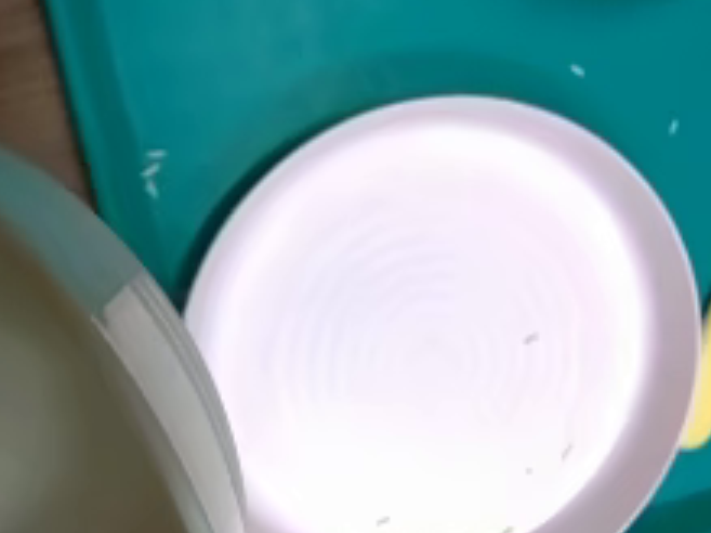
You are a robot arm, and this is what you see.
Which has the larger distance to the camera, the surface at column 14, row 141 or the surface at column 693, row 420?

the surface at column 693, row 420

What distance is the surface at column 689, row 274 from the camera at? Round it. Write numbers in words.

sixteen inches

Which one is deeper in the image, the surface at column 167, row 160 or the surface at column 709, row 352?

the surface at column 709, row 352

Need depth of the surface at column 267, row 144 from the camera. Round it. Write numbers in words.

fourteen inches

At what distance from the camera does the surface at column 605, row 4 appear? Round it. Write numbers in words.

fifteen inches

